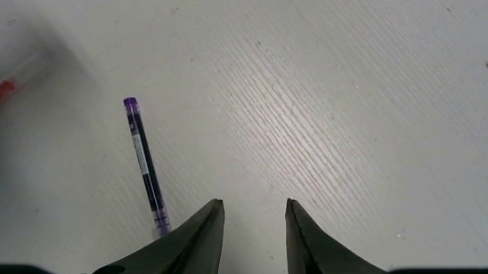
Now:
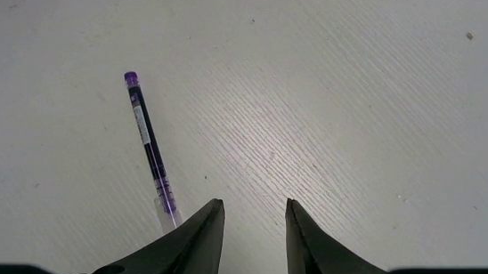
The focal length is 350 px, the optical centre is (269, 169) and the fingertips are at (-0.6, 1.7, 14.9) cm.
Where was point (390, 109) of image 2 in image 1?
[396, 144]
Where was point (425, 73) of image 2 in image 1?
[437, 105]
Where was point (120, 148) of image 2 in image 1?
[119, 175]
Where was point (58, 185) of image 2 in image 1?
[58, 211]
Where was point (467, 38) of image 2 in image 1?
[487, 68]
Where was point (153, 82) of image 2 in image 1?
[153, 108]
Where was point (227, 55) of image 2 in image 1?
[230, 80]
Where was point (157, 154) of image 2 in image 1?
[155, 185]
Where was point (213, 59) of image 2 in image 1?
[215, 84]
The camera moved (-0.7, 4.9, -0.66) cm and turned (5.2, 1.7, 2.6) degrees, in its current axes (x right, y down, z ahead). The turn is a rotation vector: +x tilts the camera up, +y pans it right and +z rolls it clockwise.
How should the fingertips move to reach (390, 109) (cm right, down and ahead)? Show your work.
In image 1: (396, 144)
Lens distortion: small
With the camera's turn undone = (396, 144) rotated by (-5.2, -1.7, -2.6) degrees = (383, 170)
Shift in y = 170 - 109 = 61 px
Pixels from centre = 170 - 169 = 1 px
Depth = (focal length * move down - pixels from centre * move ahead) / shift = (350 * 4.9 - 1 * (-0.66)) / 61 = (1715 - (-0.66)) / 61 = 1715.66 / 61 = 28.1 cm
Right of the camera = (x - centre x) * depth / focal length = (390 - 269) * 28.1 / 350 = 9.7 cm
Down from the camera = (y - centre y) * depth / focal length = (109 - 169) * 28.1 / 350 = -4.8 cm
From the fingertips = (right, down, depth) - fingertips = (9.7, -4.8, 28.1) - (-0.6, 1.7, 14.9) = (10.3, -6.5, 13.2) cm
Between the fingers? no
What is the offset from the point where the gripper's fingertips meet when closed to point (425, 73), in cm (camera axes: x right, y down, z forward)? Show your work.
In image 1: (437, 105)
Lens distortion: small
With the camera's turn undone = (437, 105) rotated by (-5.2, -1.7, -2.6) degrees = (420, 131)
Shift in y = 131 - 73 = 58 px
Pixels from centre = 131 - 169 = -38 px
Depth = (focal length * move down - pixels from centre * move ahead) / shift = (350 * 4.9 - (-38) * (-0.66)) / 58 = (1715 - 25.08) / 58 = 1689.92 / 58 = 29.1 cm
Right of the camera ≈ 13.1 cm
Down from the camera ≈ -8.1 cm
From the fingertips = (right, down, depth) - fingertips = (13.1, -8.1, 29.1) - (-0.6, 1.7, 14.9) = (13.7, -9.8, 14.2) cm
Between the fingers? no
